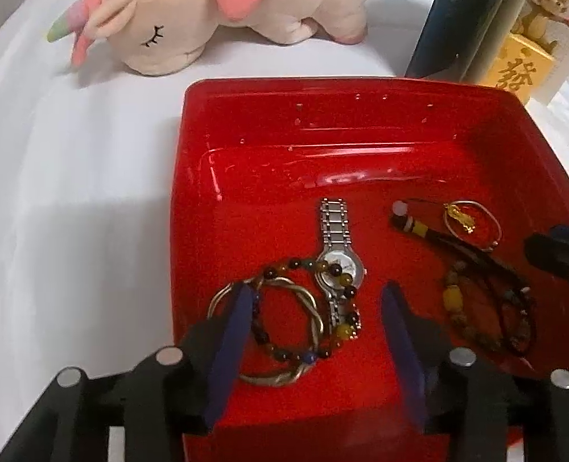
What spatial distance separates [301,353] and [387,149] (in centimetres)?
17.2

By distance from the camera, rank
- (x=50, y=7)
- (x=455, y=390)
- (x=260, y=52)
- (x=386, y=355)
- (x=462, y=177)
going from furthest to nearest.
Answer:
(x=50, y=7) → (x=260, y=52) → (x=462, y=177) → (x=386, y=355) → (x=455, y=390)

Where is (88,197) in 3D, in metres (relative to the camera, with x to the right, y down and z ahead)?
(-0.145, -0.022, 0.228)

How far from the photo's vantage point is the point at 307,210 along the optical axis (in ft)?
0.774

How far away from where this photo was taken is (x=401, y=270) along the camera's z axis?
0.713 ft

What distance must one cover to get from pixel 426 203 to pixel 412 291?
0.239 ft

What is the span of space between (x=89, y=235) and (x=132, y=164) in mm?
64

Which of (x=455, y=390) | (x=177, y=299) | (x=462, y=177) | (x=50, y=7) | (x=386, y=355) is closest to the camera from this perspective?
(x=455, y=390)

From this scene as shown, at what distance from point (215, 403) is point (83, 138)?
26.4 cm

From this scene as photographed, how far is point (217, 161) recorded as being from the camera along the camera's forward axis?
0.823 ft

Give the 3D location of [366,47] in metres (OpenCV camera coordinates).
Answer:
(0.089, -0.205, 0.345)

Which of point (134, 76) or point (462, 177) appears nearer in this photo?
point (462, 177)

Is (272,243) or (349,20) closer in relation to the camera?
(272,243)

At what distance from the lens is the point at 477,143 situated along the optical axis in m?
0.264

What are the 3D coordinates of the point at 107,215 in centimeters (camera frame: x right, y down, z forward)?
(-12.4, -0.9, 22.2)

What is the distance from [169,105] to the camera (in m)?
0.275

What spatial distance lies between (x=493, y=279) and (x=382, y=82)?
0.158m

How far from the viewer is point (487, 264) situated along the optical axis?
0.211m

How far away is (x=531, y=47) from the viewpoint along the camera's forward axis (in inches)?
9.86

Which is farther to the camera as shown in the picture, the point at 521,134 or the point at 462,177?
the point at 462,177

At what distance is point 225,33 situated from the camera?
1.091ft

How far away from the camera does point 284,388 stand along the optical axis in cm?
17.9

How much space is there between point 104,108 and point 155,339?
0.684 feet
